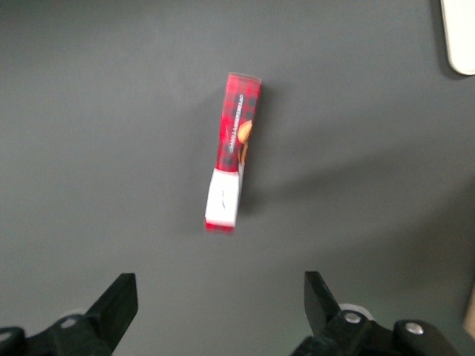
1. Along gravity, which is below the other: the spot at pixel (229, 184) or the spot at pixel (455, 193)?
the spot at pixel (455, 193)
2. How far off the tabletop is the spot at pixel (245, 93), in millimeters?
approximately 90 millimetres
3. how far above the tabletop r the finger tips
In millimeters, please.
approximately 318 millimetres
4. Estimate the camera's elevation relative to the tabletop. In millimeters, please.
approximately 458 millimetres
